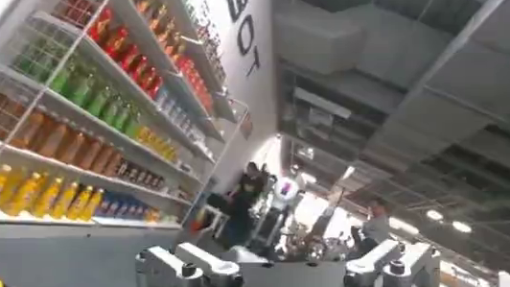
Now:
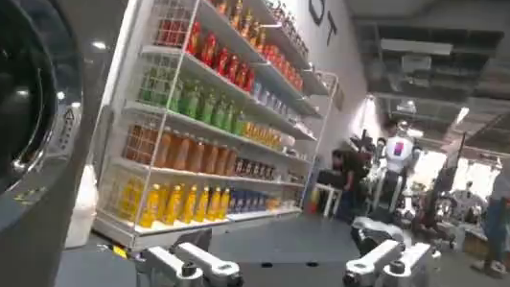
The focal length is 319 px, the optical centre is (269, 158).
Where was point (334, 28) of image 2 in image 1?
[257, 63]
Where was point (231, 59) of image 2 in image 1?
[140, 58]
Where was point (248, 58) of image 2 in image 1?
[160, 63]
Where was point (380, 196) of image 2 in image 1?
[260, 229]
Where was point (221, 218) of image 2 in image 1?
[85, 219]
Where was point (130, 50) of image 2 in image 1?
[19, 9]
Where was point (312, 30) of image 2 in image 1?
[235, 58]
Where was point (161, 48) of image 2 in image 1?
[58, 21]
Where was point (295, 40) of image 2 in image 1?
[214, 62]
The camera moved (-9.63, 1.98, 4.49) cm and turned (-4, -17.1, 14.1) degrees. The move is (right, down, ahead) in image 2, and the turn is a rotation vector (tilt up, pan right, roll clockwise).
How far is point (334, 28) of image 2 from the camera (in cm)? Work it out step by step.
Same point in image 1: (257, 63)
Lens distortion: small
With the camera's turn undone = (257, 63) rotated by (4, 17.1, -14.1) degrees = (327, 30)
Disparity in x = 327 - 334 = -7 px, too small to triangulate
Estimated depth ≈ 451.8 cm
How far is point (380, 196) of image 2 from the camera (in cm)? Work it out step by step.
Same point in image 1: (260, 229)
Lens distortion: small
With the camera's turn undone = (260, 229) rotated by (4, 17.1, -14.1) degrees = (372, 197)
Disparity in x = 372 - 380 = -8 px, too small to triangulate
Estimated depth ≈ 387.8 cm
